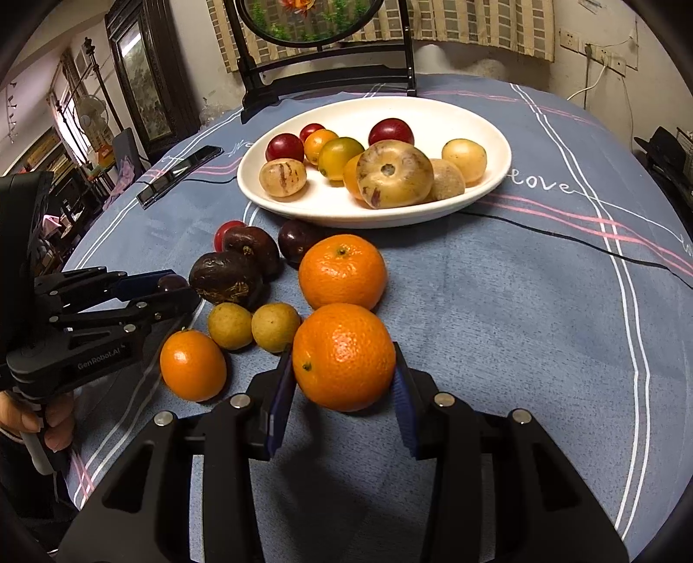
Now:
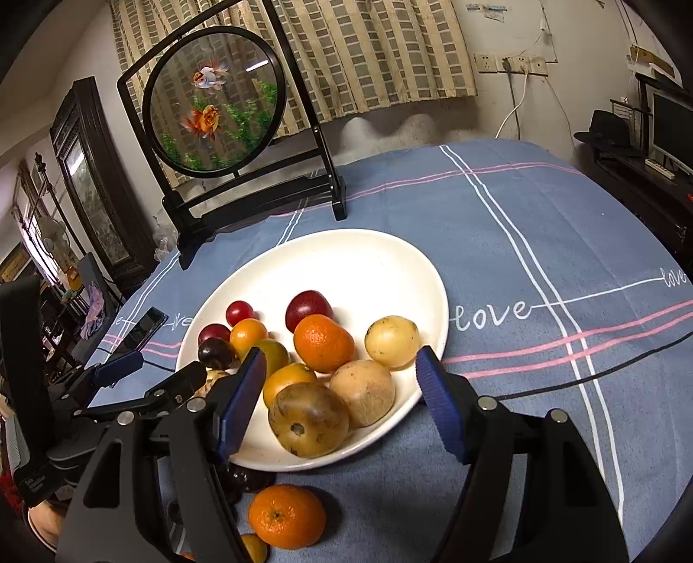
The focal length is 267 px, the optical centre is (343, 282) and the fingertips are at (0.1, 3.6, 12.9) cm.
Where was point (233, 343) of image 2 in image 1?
[307, 147]
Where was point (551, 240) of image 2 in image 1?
[595, 166]
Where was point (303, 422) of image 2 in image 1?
[395, 163]
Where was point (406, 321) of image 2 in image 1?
[479, 146]
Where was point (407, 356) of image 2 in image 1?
[476, 169]
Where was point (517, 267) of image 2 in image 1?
[564, 167]
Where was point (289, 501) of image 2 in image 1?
[359, 242]
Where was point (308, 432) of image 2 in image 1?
[398, 175]
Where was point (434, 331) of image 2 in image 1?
[496, 169]
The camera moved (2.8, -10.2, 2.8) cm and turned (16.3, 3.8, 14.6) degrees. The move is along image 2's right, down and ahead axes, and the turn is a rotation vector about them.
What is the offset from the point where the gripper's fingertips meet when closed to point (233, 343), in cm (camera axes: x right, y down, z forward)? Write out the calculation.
Match in image 1: (307, 147)
Lens distortion: too large to triangulate
Estimated depth ≈ 21.2 cm
Right of the camera ≈ -9.5 cm
Down from the camera ≈ 5.3 cm
Offset = (right, down, depth) − fingertips = (-9.5, 5.3, 21.2) − (0.1, 3.6, 12.9) = (-9.6, 1.7, 8.3) cm
Would closing now pinch that exact spot? no
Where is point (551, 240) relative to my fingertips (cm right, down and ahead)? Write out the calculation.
Match in image 1: (595, 166)
Lens distortion: too large to triangulate
Estimated depth ≈ 21.4 cm
Right of the camera ≈ 21.8 cm
Down from the camera ≈ -4.4 cm
Offset = (right, down, depth) − fingertips = (21.8, -4.4, 21.4) − (0.1, 3.6, 12.9) = (21.7, -8.0, 8.5) cm
Would closing now pinch that exact spot? no
